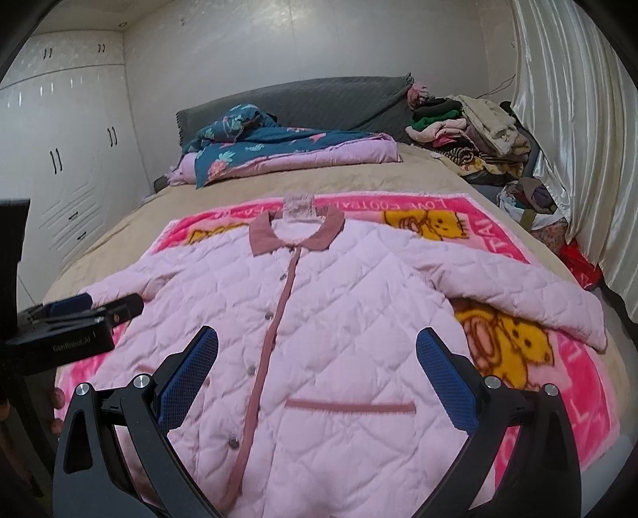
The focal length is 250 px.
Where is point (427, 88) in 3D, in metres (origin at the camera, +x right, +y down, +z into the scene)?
(0.931, -1.472, 1.546)

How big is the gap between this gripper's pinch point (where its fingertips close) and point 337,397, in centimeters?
15.3

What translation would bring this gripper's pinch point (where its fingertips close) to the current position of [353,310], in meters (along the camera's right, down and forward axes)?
(0.049, 0.035, 0.212)

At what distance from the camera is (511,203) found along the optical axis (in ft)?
3.842

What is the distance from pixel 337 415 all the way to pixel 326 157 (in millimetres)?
1252

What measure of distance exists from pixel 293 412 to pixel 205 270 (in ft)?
1.181

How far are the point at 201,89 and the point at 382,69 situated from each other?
1.739 meters

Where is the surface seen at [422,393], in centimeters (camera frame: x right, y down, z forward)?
(11.4, 14.5, 22.1)

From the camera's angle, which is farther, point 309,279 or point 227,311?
point 309,279

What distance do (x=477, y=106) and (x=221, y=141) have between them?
1.867 metres

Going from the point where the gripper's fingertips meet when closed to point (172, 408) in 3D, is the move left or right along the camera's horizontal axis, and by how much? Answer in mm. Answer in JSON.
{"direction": "left", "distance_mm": 53}

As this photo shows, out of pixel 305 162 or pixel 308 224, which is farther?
pixel 305 162

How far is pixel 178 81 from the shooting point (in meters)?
1.690

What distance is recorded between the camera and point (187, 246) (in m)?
0.561

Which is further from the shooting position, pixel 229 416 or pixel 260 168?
pixel 260 168

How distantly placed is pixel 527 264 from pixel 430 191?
523 mm

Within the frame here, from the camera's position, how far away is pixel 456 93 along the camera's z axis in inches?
65.07

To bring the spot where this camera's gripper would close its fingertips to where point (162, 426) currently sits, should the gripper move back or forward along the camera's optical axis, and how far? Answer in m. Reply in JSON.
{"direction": "back", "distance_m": 0.075}

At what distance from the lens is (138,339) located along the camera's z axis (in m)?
0.321

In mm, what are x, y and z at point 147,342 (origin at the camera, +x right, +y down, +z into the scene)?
(-282, 136, 316)

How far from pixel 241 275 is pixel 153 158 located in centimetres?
274.7

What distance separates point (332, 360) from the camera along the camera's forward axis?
0.906 feet

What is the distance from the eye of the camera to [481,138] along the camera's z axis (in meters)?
1.251

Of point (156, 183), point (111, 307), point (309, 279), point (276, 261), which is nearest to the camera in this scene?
point (111, 307)

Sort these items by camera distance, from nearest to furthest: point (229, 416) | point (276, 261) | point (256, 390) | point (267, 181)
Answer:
point (229, 416) < point (256, 390) < point (276, 261) < point (267, 181)

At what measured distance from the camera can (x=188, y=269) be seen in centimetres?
48.1

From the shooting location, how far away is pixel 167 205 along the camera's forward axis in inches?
45.17
